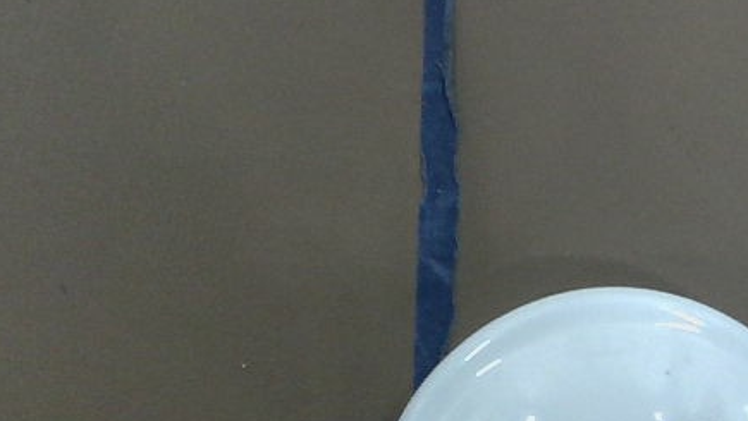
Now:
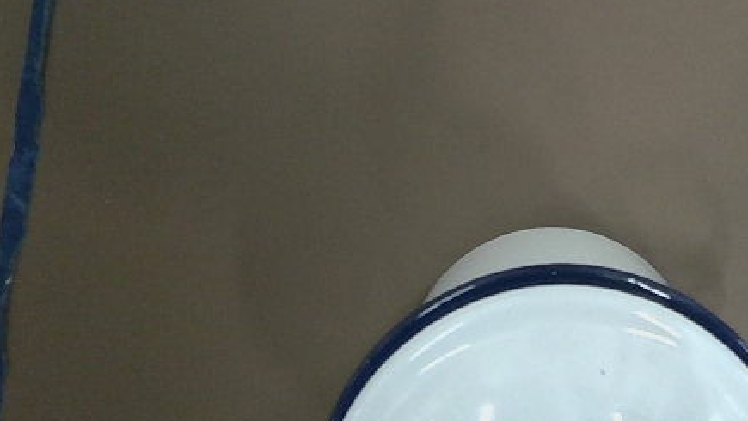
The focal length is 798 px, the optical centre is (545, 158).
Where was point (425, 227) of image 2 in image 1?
out of view
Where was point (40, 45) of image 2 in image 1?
[439, 44]
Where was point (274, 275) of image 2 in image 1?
out of view
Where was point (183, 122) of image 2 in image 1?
[653, 129]
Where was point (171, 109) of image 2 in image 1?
[634, 112]
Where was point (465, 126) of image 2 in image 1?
out of view
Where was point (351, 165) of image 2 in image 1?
out of view
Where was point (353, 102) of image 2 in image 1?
out of view
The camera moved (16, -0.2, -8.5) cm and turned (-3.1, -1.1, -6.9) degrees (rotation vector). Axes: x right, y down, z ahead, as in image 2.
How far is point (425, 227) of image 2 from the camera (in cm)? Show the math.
In image 1: out of view, so can't triangulate
Depth ≈ 28.4 cm
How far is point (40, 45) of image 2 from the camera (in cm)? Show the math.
In image 1: (439, 44)
Lens distortion: small
Without the rotation = (439, 44) rotated by (3.1, 1.1, 6.9) degrees = (471, -11)
Shift in x = 471 − 40 = 431 px
Pixels from centre = 471 − 545 = -74 px
Depth = (focal length × move right − pixels from centre × move ahead) ÷ shift = (798 × 16 − (-74) × (-8.5)) ÷ 431 = (12768 − 629) ÷ 431 = 12139 ÷ 431 = 28.2 cm
